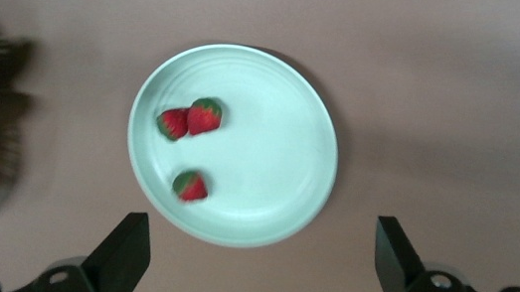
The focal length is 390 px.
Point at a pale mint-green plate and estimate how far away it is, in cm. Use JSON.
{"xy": [267, 165], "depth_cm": 37.2}
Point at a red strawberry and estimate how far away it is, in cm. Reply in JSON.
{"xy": [206, 112], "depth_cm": 34.8}
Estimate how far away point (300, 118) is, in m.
0.36
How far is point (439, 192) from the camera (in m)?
0.36
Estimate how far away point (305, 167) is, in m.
0.36
